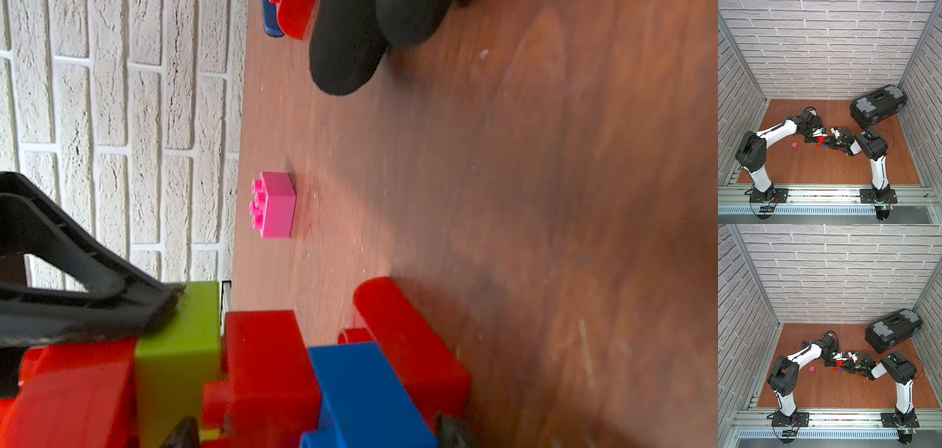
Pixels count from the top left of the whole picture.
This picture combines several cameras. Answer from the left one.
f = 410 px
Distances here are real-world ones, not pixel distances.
Now find how far the point at (217, 200) is from the point at (627, 435). Answer: They're about 25.5 in apart.
What's farther from the viewpoint: the point at (217, 200) or the point at (480, 235)? Answer: The point at (217, 200) is the more distant one.
Work out how far the point at (647, 281) is from the camera's viewpoint. Answer: Somewhere near 2.5 in.
